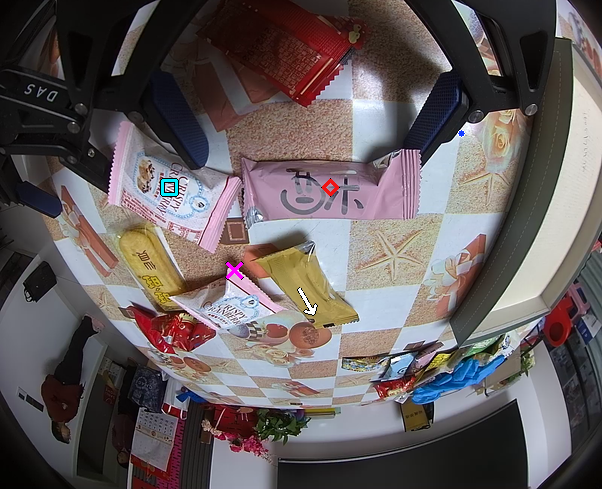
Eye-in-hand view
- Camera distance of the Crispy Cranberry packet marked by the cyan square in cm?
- Roughly 9.7 cm.
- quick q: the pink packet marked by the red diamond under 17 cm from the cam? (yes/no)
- Yes
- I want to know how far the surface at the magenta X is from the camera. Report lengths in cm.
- 13.2 cm or so.
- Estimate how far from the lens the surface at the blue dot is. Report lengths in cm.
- About 9.8 cm from the camera.
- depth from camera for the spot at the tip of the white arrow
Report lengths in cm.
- The depth is 16.1 cm.
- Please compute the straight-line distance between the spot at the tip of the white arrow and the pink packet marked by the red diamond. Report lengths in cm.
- Roughly 9.8 cm in a straight line.
